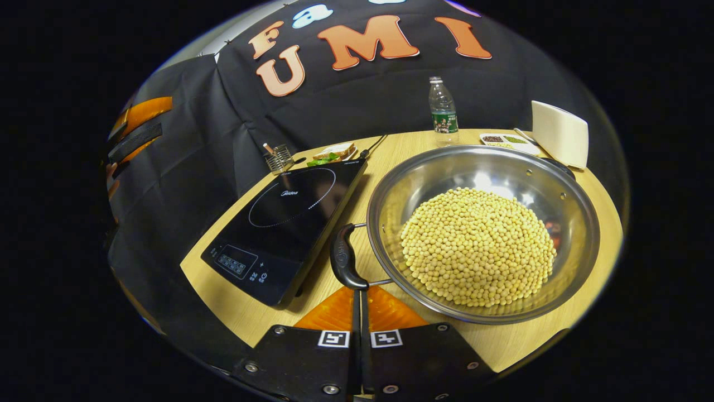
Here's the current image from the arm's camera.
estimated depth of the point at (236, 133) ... 29.4 inches.
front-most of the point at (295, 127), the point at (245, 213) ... The point at (245, 213).
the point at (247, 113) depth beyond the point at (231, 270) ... 19.5 inches.
